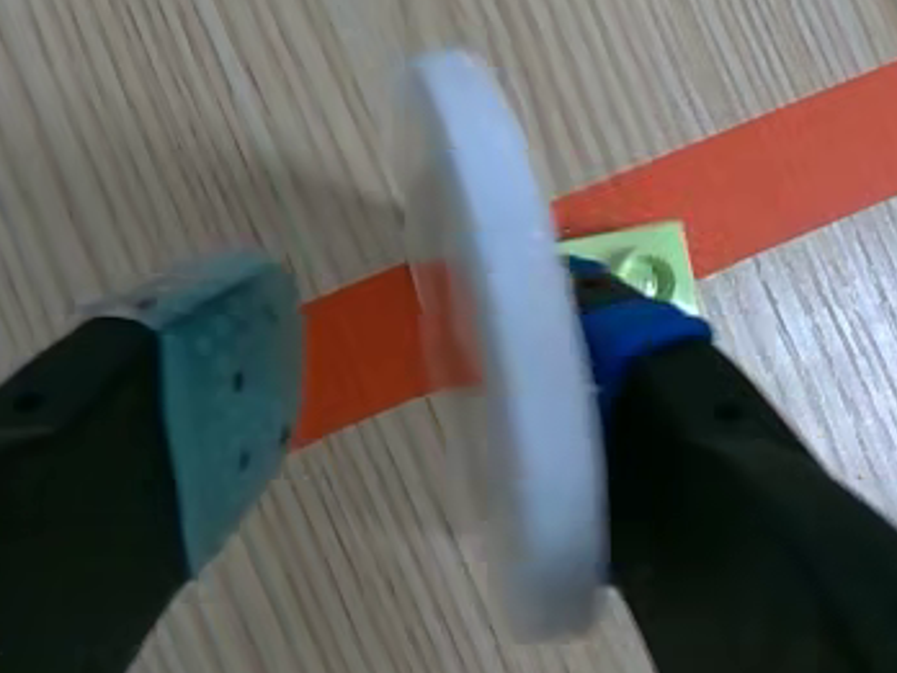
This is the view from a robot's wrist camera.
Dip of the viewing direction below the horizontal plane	89 degrees
